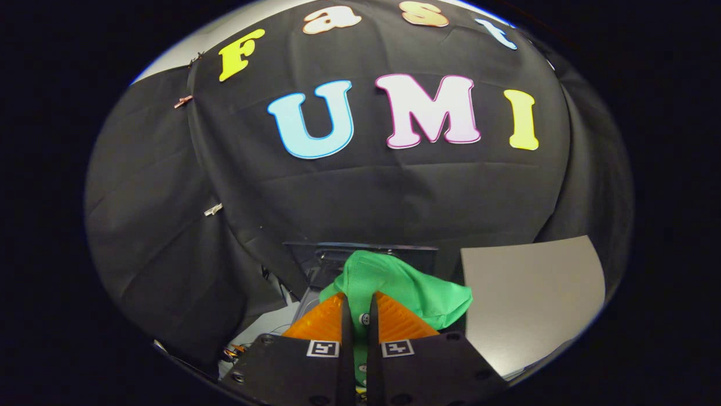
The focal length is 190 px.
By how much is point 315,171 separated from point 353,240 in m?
0.405

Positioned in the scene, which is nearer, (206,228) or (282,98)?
(282,98)

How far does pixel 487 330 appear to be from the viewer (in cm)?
15.9

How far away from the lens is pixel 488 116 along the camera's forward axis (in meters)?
0.520

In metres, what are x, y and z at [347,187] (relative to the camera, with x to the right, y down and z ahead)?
(-0.051, -0.072, 0.740)

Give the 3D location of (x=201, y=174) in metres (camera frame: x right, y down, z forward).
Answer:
(-0.800, -0.181, 0.700)

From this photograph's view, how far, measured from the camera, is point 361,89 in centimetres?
54.1

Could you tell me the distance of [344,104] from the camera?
57.6 cm

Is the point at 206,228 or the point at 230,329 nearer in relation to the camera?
the point at 206,228

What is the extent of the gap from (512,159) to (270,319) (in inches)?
74.65

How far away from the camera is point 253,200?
0.817 metres

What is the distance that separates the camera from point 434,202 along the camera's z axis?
2.399ft

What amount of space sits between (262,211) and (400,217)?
65.2 cm

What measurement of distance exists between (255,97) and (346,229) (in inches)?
30.86

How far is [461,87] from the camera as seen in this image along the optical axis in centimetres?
48.3

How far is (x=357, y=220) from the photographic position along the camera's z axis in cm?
81.6

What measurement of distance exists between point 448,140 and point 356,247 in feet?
1.766

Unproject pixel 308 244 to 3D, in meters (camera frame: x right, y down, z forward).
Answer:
(-0.121, 0.108, 0.415)

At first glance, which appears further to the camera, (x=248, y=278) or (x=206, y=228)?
(x=248, y=278)

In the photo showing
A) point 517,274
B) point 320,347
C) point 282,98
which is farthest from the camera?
point 282,98

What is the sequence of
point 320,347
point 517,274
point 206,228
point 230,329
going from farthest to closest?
point 230,329 → point 206,228 → point 517,274 → point 320,347

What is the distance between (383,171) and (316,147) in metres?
0.270

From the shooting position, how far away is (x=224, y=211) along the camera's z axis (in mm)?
814
